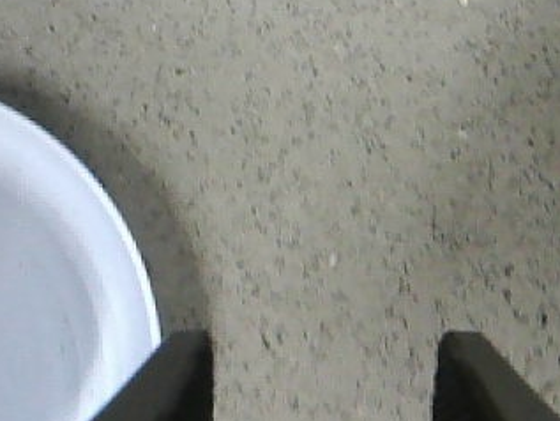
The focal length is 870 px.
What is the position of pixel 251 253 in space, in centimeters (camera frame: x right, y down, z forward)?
(-1.0, 1.5, 31.3)

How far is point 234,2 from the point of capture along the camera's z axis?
349 millimetres

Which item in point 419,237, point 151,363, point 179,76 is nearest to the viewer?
point 151,363

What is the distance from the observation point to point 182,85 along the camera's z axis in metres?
0.335

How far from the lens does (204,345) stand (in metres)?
0.113

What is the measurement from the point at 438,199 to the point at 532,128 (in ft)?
0.158

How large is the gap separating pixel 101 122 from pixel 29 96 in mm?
29

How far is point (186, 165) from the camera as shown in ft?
1.063

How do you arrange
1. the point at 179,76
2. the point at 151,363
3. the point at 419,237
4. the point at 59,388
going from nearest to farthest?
the point at 151,363 → the point at 59,388 → the point at 419,237 → the point at 179,76

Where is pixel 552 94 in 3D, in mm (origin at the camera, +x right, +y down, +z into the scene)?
(107, -45, 334)

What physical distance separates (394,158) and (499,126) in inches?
1.70

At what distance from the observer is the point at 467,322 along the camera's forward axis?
0.998 ft

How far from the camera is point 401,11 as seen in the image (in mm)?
347

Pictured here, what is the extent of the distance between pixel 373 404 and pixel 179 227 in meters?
0.093

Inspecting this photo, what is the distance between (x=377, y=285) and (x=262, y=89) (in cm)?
8.9

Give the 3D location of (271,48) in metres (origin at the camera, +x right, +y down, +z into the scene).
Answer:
(-0.003, -0.064, 0.341)

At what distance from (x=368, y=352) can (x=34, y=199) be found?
0.126m

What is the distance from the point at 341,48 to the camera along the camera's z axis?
341mm

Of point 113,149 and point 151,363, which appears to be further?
point 113,149

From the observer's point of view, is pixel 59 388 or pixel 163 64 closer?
pixel 59 388

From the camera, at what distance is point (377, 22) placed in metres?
0.346

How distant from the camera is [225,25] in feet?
1.132
